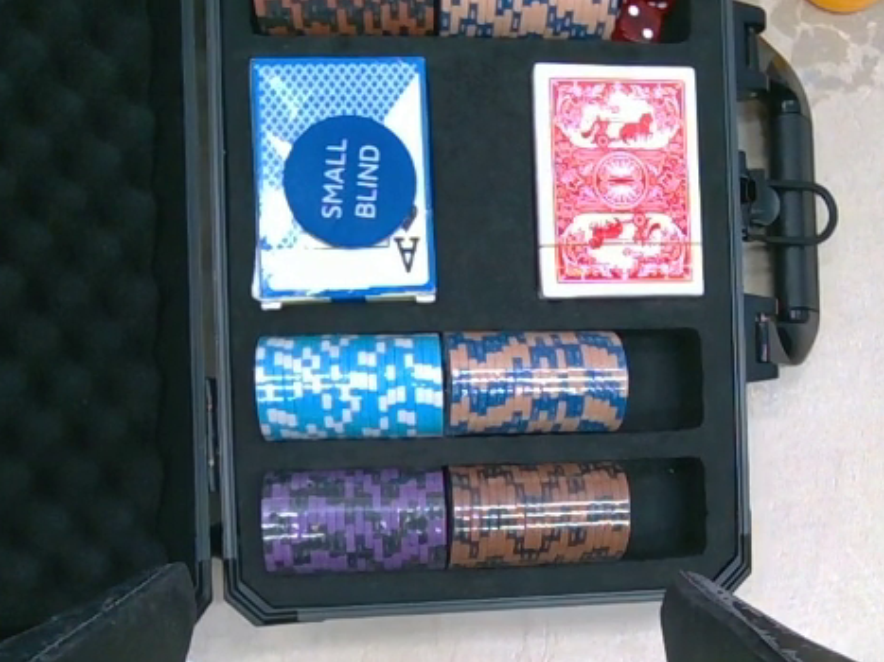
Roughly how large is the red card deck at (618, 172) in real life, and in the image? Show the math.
Physical size ≈ 9.0 cm
Endpoints: (615, 66), (622, 295)
Size in the image = √((622 − 615)² + (295 − 66)²) = 229 px
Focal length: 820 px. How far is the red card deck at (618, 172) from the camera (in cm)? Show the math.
Depth = focal length × physical size / size in the image = 820 × 9.0 / 229 = 32.2 cm
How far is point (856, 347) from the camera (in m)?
0.39
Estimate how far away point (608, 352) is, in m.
0.31
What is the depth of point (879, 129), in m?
0.40
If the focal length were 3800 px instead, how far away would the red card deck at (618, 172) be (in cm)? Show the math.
Depth = focal length × physical size / size in the image = 3800 × 9.0 / 229 = 149.3 cm
